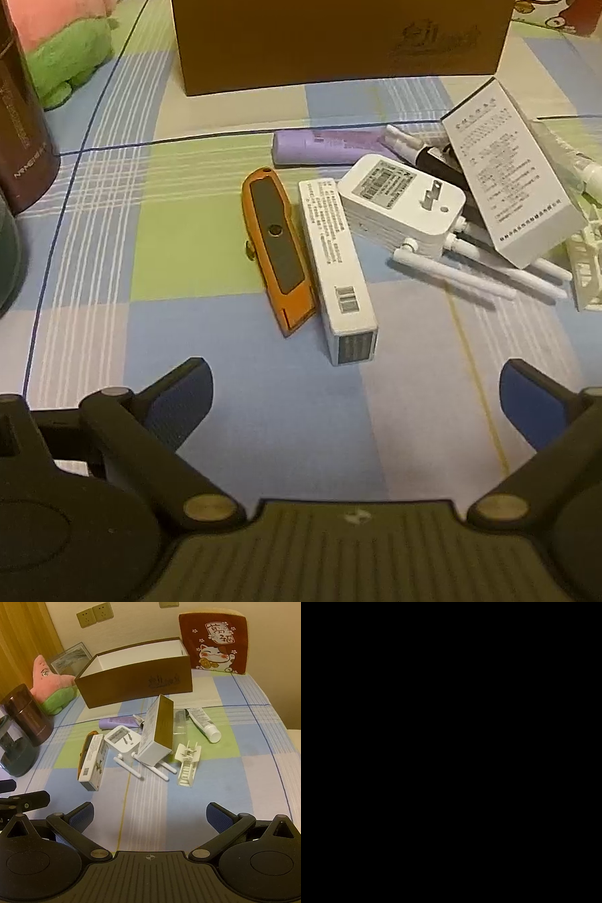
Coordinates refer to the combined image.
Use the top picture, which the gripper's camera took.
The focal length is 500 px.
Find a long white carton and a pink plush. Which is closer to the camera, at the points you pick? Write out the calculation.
Long white carton: pixel (338, 271), depth: about 29.8 cm
Pink plush: pixel (49, 6), depth: about 37.4 cm
Comparison: 29.8 < 37.4
Closer to the camera: long white carton
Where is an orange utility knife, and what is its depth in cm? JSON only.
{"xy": [280, 250], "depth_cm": 33.1}
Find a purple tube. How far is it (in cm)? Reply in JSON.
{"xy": [327, 147], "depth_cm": 40.4}
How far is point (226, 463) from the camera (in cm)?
25.3
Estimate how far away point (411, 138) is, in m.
0.41
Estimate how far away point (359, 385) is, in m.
0.29
